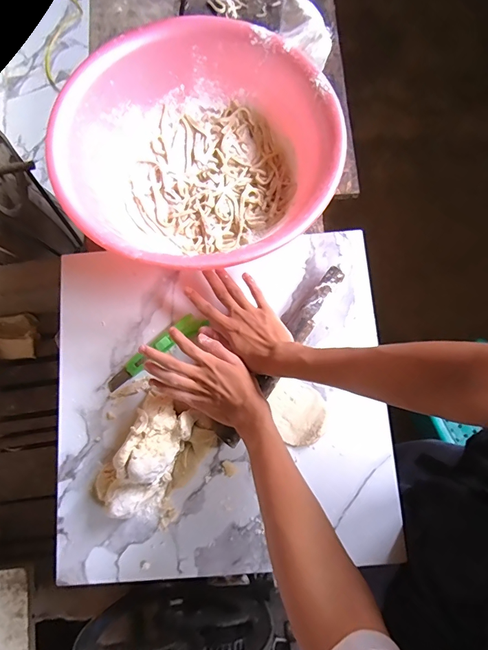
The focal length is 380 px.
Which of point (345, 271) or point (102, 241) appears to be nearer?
point (102, 241)

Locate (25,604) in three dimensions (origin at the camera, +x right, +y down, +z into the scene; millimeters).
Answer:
(-408, 524, 717)

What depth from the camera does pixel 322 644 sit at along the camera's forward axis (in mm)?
260

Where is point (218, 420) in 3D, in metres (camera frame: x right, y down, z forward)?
(-0.034, 0.129, 0.520)

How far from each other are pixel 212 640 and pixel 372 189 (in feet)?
4.822

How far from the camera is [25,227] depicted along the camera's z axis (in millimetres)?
926

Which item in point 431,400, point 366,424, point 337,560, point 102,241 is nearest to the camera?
point 337,560

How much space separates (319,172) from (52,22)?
192.5 cm

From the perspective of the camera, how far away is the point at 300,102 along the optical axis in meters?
0.606

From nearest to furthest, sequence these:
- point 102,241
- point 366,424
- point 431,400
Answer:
point 431,400 < point 102,241 < point 366,424

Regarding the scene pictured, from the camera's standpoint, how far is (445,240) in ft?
4.873

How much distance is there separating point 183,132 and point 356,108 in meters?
1.146

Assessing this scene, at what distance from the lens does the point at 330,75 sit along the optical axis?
71.4cm

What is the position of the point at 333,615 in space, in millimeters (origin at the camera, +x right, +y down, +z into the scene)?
(63, 206, 271)

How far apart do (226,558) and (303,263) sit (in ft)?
1.478

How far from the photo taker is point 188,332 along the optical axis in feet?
1.904

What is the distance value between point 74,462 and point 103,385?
0.118 meters

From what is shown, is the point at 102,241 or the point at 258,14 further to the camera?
the point at 258,14

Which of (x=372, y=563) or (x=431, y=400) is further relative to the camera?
(x=372, y=563)

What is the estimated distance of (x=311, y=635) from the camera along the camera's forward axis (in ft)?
0.883

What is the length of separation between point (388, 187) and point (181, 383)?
1.344 meters

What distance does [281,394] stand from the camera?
57.5 centimetres

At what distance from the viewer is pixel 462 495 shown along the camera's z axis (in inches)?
19.14
